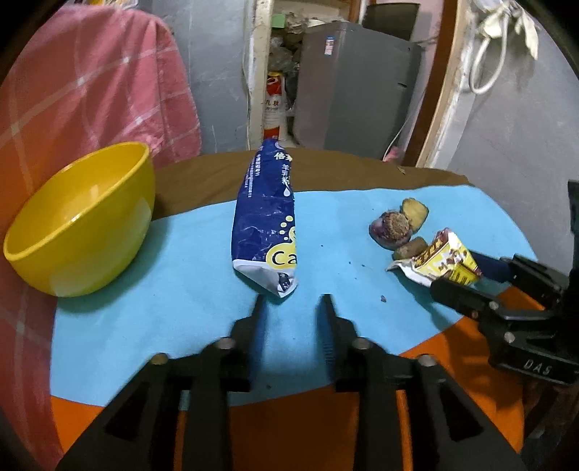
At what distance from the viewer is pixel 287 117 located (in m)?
1.401

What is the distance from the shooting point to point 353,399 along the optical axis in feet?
0.292

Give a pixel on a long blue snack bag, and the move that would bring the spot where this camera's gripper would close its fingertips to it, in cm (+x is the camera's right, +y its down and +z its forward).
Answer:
[266,221], offset (-1.6, -5.0, 1.5)

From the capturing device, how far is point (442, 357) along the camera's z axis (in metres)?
0.104

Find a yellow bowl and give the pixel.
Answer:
(80, 221)

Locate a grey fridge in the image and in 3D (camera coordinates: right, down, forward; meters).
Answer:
(355,91), at (0.308, -0.726, 0.841)

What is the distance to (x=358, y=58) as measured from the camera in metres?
0.707

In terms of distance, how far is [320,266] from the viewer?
14.9cm

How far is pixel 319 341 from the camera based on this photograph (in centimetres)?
11.2

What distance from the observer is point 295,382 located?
96 millimetres

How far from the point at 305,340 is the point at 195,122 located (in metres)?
0.536

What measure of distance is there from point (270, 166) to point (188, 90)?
411 mm

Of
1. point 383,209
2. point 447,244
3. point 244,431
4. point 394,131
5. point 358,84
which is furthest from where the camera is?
point 394,131

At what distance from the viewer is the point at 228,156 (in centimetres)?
23.5

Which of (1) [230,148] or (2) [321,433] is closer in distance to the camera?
(2) [321,433]

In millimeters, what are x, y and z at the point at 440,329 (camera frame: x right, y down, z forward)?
(104, 59, 120)

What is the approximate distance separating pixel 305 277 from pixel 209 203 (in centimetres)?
10.5

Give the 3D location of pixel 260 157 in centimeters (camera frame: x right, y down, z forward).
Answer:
(-2.6, -7.4, 17.8)

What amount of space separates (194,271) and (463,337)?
19.4 centimetres

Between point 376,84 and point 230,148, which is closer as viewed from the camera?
point 230,148
